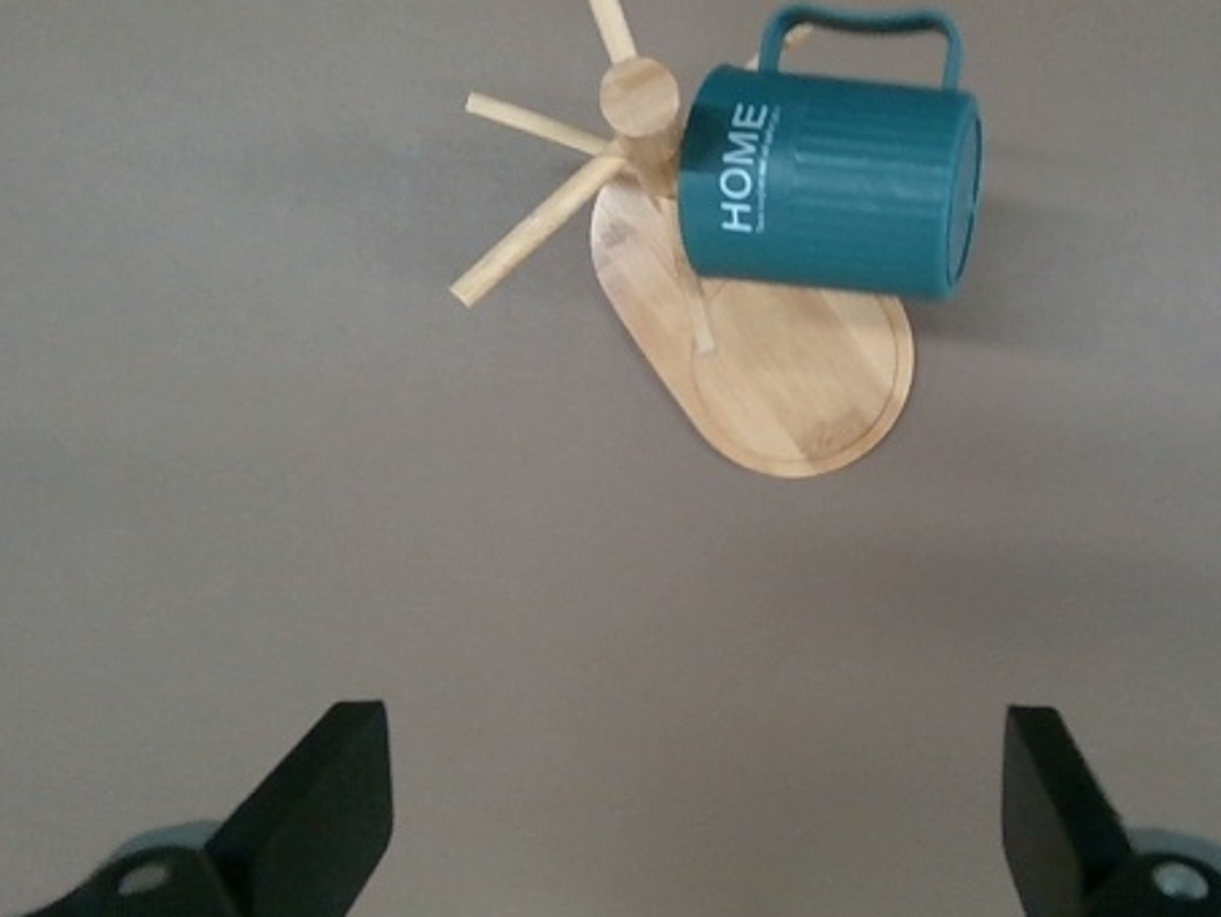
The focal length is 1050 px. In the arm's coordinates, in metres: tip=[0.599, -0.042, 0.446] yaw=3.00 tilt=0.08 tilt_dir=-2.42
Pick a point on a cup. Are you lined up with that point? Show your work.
Cup: at (835, 186)
Where the gripper would land: (704, 463)
Error right in the picture ≈ 0.048 m
Error up in the picture ≈ 0.121 m
Picture right, in the arm's axes = (cos(yaw), sin(yaw)) = (cos(3.00), sin(3.00)) = (-0.990, 0.141)
Picture up, in the arm's axes = (-sin(yaw), cos(yaw)) = (-0.141, -0.990)
Move = error right × picture right + error up × picture up = 0.048 × (-0.990, 0.141) + 0.121 × (-0.141, -0.990) = (-0.065, -0.113) m
Goal = tip + move = (0.599, -0.042) + (-0.065, -0.113) = (0.534, -0.155) m
Length of the move = √((-0.065)² + (-0.113)²) = 0.130 m
Lined up (within 0.02 m)? 0.130 ≥ 0.02, so no
